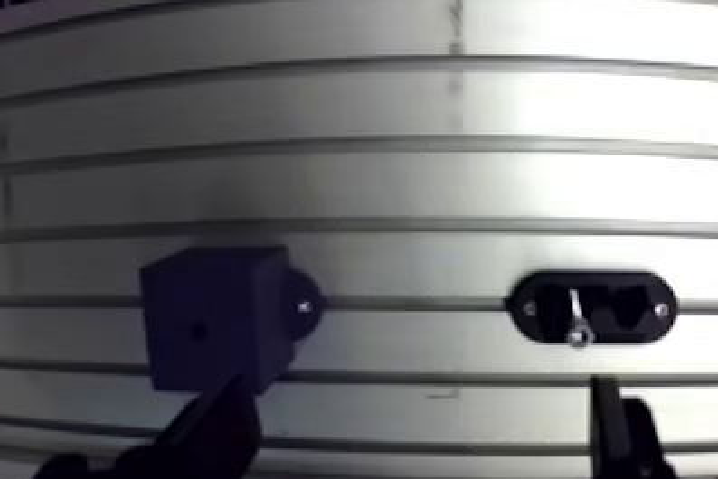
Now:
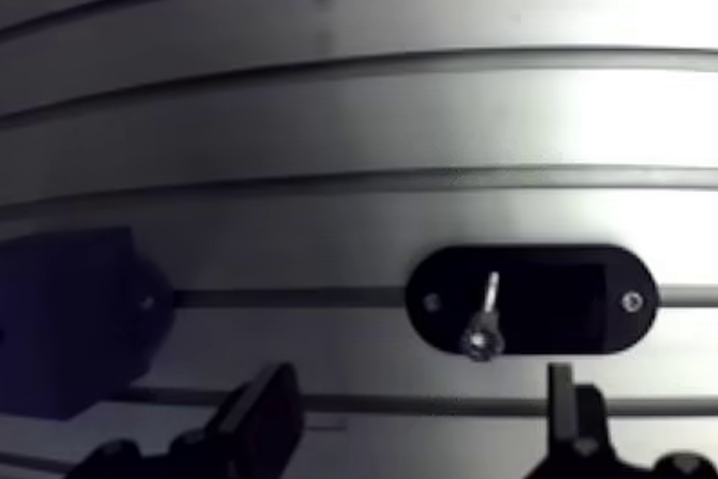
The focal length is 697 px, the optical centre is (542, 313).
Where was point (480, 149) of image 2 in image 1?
[560, 206]
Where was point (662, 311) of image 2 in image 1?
[680, 316]
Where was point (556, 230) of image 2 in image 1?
[611, 261]
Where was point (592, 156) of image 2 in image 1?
[637, 214]
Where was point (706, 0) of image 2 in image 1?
[716, 111]
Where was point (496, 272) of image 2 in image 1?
[574, 289]
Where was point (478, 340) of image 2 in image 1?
[577, 336]
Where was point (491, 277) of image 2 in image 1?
[571, 293]
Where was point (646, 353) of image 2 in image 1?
[668, 343]
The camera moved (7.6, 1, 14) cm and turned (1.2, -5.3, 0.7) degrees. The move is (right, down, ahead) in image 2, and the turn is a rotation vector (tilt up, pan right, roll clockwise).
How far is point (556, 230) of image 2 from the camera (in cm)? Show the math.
Match in image 1: (611, 261)
Lens distortion: small
With the camera's turn undone = (611, 261) rotated by (-1.2, 5.3, -0.7) degrees = (676, 274)
Shift in x = 676 - 556 = 120 px
Pixels from centre = 676 - 542 = 134 px
Depth = (focal length * move right - pixels from centre * move ahead) / shift = (697 * 7.6 - 134 * 14) / 120 = (5297.2 - 1876) / 120 = 3421.2 / 120 = 28.5 cm
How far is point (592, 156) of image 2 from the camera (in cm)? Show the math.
Match in image 1: (637, 214)
Lens distortion: small
With the camera's turn undone = (637, 214) rotated by (-1.2, 5.3, -0.7) degrees = (702, 226)
Shift in x = 702 - 592 = 110 px
Pixels from centre = 702 - 542 = 160 px
Depth = (focal length * move right - pixels from centre * move ahead) / shift = (697 * 7.6 - 160 * 14) / 110 = (5297.2 - 2240) / 110 = 3057.2 / 110 = 27.8 cm
